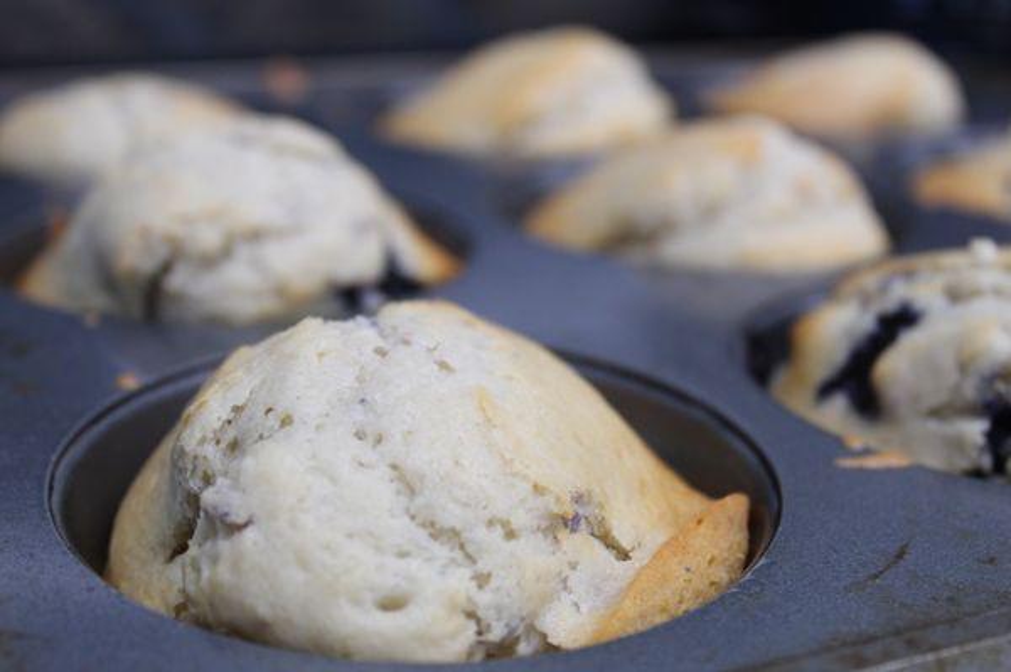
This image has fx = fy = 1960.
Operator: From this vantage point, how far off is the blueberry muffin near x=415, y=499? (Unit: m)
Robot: 0.203 m
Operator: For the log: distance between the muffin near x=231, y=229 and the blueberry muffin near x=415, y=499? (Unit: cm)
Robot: 8.0 cm
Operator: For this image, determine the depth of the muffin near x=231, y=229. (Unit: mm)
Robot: 271 mm
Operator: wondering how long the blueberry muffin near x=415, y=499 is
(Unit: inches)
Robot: 2.5 in
